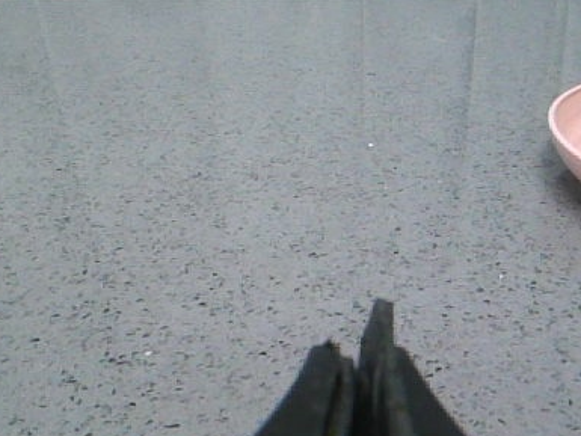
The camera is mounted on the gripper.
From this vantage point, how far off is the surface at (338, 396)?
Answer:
around 0.104 m
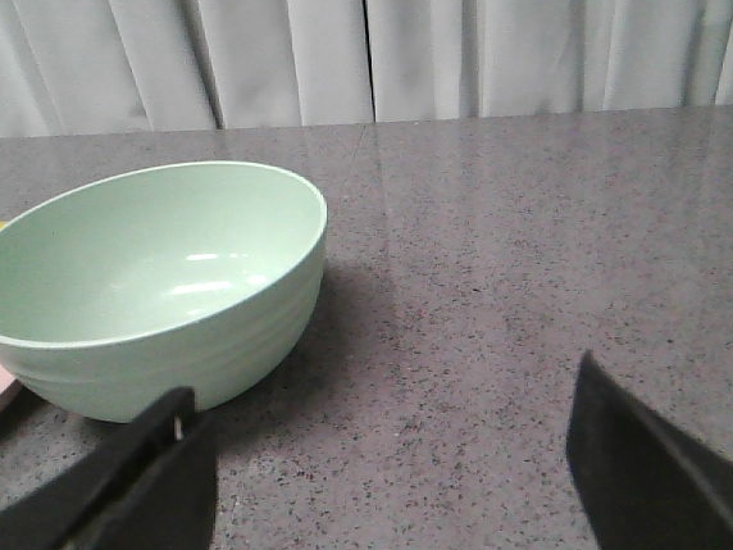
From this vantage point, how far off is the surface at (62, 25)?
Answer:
around 0.736 m
